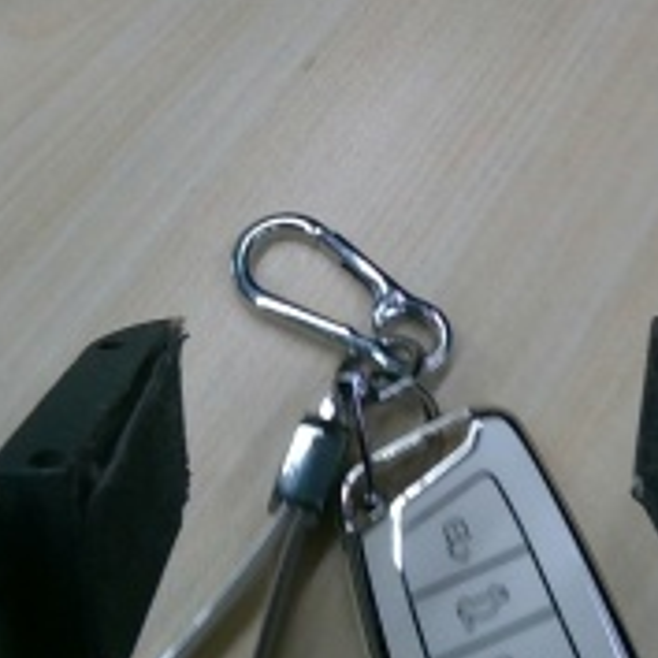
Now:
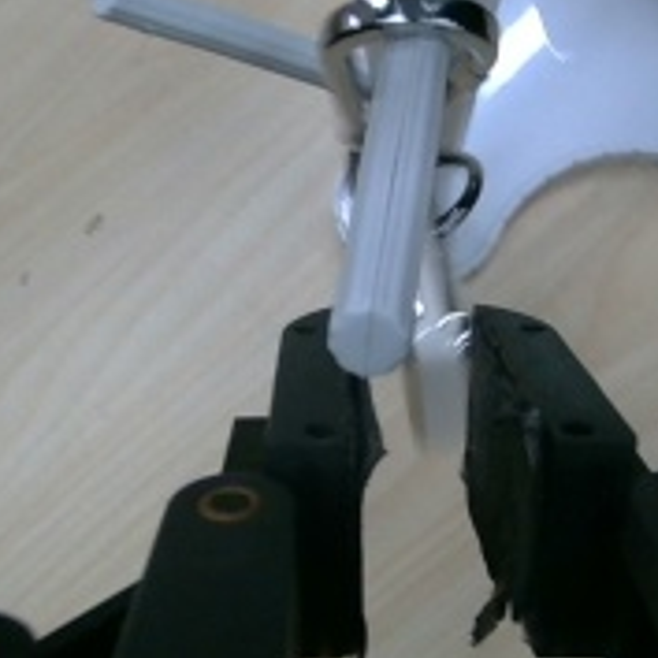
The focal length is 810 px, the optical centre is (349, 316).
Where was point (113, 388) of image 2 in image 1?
out of view
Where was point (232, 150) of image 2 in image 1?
out of view
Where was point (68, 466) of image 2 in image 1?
out of view
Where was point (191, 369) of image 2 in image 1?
out of view
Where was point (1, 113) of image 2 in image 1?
out of view
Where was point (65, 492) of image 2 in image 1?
out of view
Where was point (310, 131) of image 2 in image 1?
out of view
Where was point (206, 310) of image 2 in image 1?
out of view
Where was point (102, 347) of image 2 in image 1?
out of view
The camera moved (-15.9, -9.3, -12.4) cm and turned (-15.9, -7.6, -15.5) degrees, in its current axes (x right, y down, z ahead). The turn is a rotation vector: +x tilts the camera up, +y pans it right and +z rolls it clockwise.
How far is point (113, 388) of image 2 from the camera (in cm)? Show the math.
Match in image 1: out of view, so can't triangulate
Depth by eye: about 29.9 cm
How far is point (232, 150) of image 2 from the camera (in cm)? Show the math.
Match in image 1: out of view, so can't triangulate
Depth by eye: about 29.8 cm
